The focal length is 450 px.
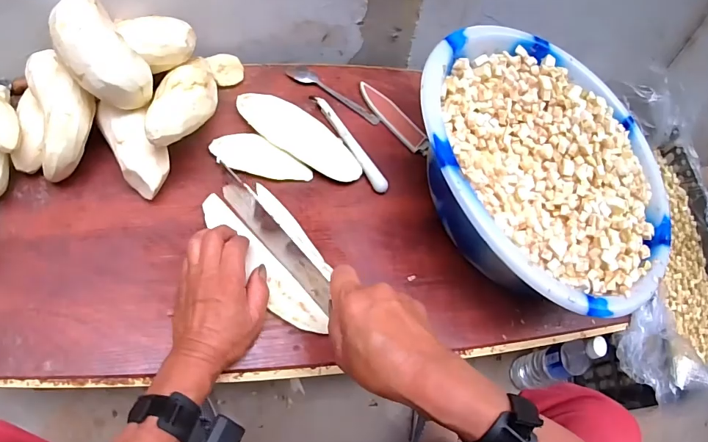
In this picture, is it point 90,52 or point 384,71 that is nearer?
point 90,52

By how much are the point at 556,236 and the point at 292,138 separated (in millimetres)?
320

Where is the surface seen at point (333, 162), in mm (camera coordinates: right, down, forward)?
(-23, -68, 529)

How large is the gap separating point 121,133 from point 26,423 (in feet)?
1.786

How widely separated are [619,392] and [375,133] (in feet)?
2.057

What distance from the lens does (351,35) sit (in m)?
0.618

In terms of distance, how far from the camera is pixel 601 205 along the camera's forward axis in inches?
19.52

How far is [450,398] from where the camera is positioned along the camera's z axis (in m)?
0.286

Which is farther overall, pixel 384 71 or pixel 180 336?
pixel 384 71

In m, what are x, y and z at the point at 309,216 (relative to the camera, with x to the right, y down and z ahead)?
(-0.049, -0.004, 0.500)

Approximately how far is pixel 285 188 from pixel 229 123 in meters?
0.107

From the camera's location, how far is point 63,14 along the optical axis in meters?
0.354

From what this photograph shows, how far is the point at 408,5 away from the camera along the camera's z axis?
592 millimetres

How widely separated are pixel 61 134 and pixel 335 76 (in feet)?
1.181

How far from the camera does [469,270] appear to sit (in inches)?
20.92

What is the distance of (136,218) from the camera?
45.3 cm

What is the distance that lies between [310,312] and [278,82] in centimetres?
30.6

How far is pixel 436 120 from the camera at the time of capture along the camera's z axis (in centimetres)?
43.5

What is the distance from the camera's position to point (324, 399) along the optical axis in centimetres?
68.9

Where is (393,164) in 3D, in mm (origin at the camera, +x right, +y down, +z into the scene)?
(50, -69, 552)
